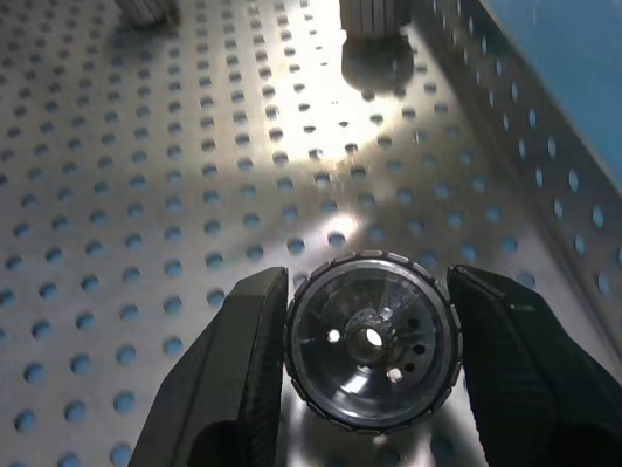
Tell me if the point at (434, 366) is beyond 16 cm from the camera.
no

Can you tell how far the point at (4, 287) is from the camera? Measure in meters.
0.170 m

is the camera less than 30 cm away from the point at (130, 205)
yes

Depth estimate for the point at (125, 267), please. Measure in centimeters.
16.9 cm

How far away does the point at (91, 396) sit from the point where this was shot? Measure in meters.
0.142 m

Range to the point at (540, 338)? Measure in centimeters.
7.0 cm

